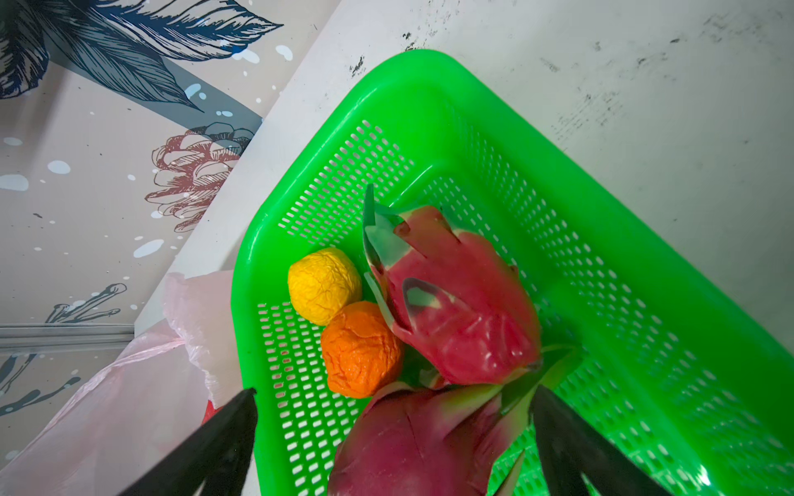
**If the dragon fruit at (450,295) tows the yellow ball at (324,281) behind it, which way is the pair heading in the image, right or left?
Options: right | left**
right

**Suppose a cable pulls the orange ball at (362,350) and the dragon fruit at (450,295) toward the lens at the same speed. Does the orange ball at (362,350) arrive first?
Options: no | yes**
no

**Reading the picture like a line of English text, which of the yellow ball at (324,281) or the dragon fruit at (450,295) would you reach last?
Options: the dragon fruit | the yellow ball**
the dragon fruit

